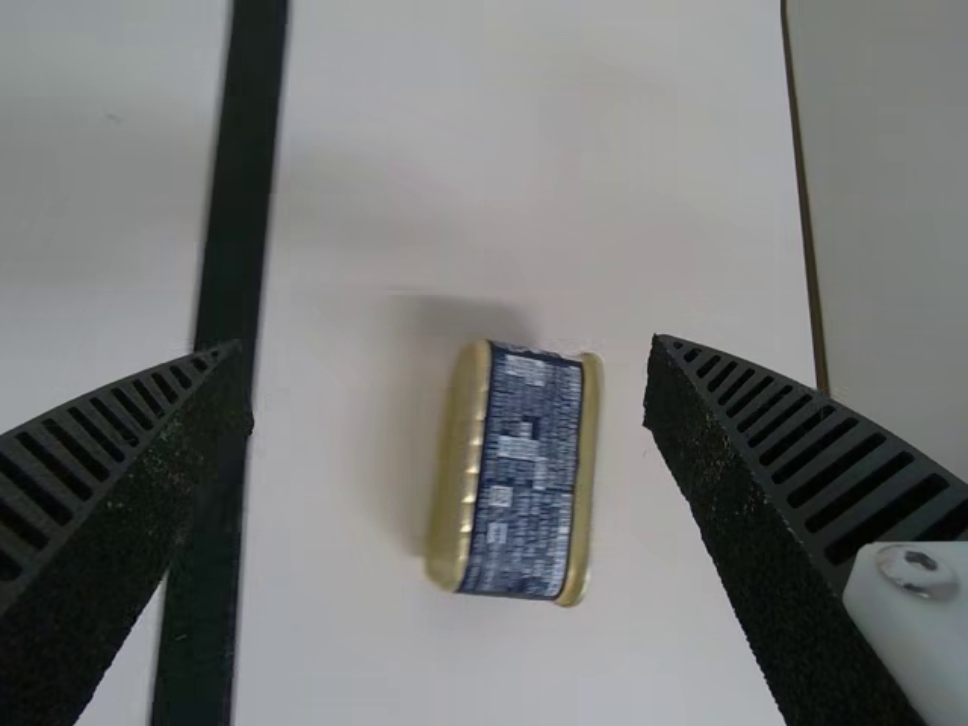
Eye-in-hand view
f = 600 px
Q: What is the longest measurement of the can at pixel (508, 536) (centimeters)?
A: About 9.1cm, I think.
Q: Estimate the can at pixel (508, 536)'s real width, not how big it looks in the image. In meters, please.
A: Around 0.064m across.
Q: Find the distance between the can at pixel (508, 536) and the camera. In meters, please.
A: Maybe 0.214m.
